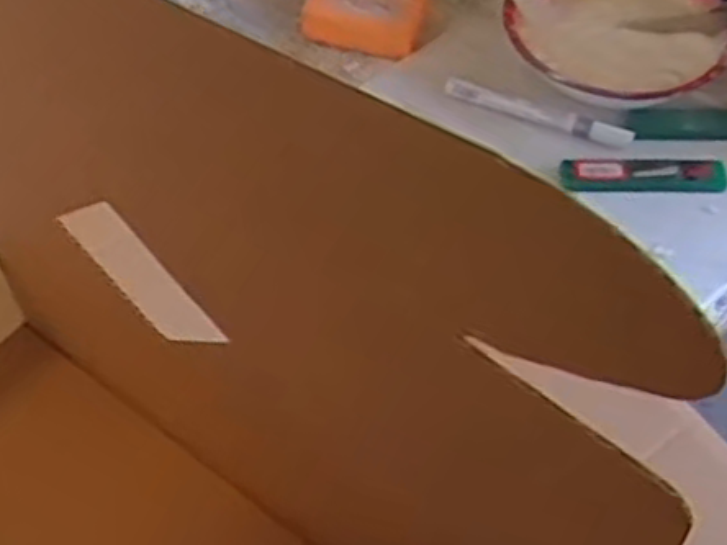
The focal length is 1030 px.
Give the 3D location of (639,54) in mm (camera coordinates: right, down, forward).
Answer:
(200, -158, 751)

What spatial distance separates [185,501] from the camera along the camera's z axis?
575mm

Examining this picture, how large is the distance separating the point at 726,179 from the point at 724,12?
125 millimetres

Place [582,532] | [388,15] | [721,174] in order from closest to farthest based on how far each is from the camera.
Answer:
[582,532] → [721,174] → [388,15]

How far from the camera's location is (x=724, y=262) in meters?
0.703

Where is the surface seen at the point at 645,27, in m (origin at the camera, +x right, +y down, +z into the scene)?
(0.210, -0.183, 0.767)

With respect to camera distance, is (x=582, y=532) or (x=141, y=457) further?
(x=141, y=457)

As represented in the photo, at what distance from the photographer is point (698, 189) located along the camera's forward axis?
0.723m

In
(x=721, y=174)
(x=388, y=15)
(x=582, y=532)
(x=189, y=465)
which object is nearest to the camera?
(x=582, y=532)

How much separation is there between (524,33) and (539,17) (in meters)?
0.018

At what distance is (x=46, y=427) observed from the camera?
1.967 ft

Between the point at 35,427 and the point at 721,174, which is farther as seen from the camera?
the point at 721,174

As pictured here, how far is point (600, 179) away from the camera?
72.2 cm

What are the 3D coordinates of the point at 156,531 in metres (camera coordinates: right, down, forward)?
(-0.115, 0.143, 0.574)

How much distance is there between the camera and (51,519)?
579mm

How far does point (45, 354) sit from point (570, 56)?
41.7 centimetres

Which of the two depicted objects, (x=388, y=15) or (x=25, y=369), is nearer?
(x=25, y=369)

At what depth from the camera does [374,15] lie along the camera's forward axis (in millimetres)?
805

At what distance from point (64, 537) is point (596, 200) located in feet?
1.358

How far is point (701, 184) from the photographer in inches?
28.52

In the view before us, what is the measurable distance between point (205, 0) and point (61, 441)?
0.435 meters

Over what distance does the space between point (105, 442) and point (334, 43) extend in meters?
0.373

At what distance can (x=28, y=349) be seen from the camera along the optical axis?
25.06 inches
